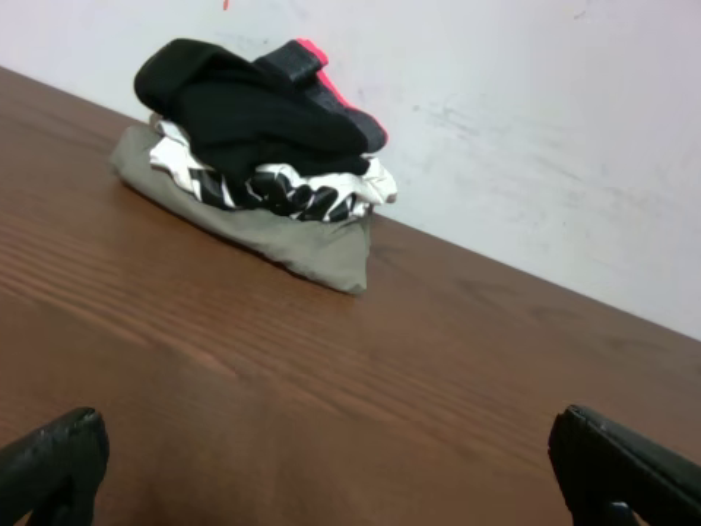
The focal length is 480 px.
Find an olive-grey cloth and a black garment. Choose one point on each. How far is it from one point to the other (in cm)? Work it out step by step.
Olive-grey cloth: pixel (320, 249), depth ≈ 43.5 cm
Black garment: pixel (251, 123), depth ≈ 41.3 cm
Gap in the image plane ≈ 12.4 cm
Depth gap = 43.5 - 41.3 = 2.2 cm
Straight-line distance = √(gap in the image plane² + depth gap²) = √(12.4² + 2.2²) = 12.6 cm
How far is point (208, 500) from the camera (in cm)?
24.5
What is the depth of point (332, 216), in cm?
44.5
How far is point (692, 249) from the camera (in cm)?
60.2
